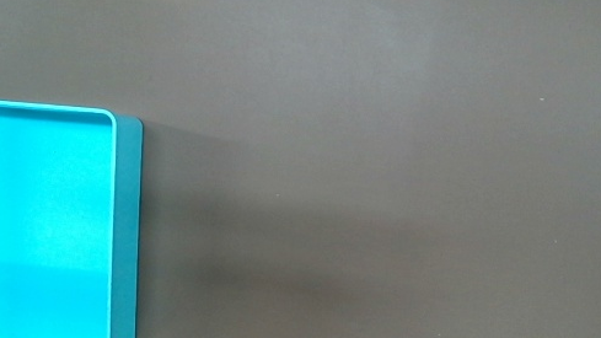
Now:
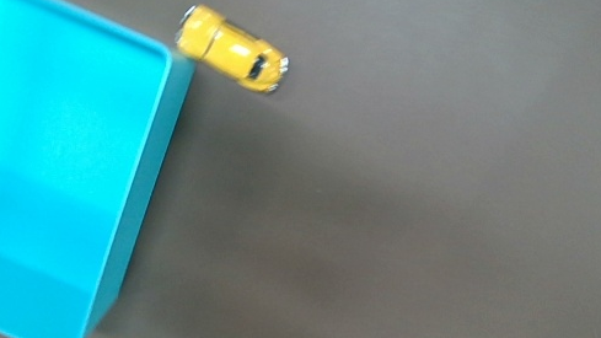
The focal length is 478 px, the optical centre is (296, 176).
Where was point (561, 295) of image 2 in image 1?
[512, 216]
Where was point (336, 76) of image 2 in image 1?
[259, 95]
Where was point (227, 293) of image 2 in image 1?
[230, 310]
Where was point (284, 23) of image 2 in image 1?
[203, 66]
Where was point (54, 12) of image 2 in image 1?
[13, 117]
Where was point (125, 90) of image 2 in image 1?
[90, 162]
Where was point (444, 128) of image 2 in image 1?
[362, 108]
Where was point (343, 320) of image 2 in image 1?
[337, 301]
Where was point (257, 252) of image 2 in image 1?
[243, 265]
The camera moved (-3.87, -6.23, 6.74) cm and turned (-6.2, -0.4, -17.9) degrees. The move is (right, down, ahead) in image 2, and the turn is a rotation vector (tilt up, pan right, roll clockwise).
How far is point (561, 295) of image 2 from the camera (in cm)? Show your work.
Match in image 1: (512, 216)
Lens distortion: small
With the camera's turn undone = (512, 216) rotated by (6.2, 0.4, 17.9) degrees = (499, 229)
Disparity in y = 229 - 295 = -66 px
Pixels from centre = 229 - 176 = 53 px
Depth = (focal length * move down - pixels from centre * move ahead) / disparity = (478 * (-6.23) - 53 * 6.74) / (-66) = (-2977.94 - 357.22) / (-66) = -3335.16 / (-66) = 50.5 cm
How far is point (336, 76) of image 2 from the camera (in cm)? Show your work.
Match in image 1: (259, 95)
Lens distortion: small
With the camera's turn undone = (259, 95) rotated by (6.2, 0.4, 17.9) degrees = (297, 34)
Disparity in y = 34 - 76 = -42 px
Pixels from centre = 34 - 176 = -142 px
Depth = (focal length * move down - pixels from centre * move ahead) / disparity = (478 * (-6.23) - (-142) * 6.74) / (-42) = (-2977.94 - (-957.08)) / (-42) = -2020.86 / (-42) = 48.1 cm
